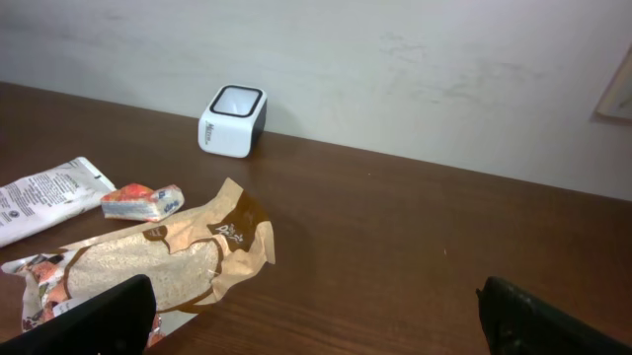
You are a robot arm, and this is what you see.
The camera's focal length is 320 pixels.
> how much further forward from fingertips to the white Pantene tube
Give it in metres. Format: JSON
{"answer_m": 0.235}
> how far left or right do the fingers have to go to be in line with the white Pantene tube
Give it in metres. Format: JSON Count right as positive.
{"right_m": -0.284}
